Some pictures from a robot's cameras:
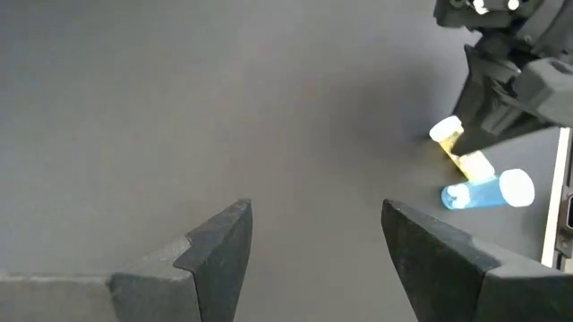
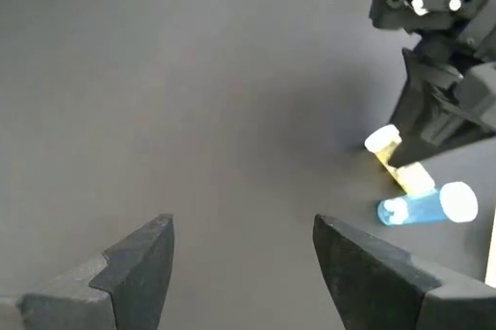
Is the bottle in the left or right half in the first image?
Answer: right
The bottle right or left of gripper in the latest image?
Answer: right
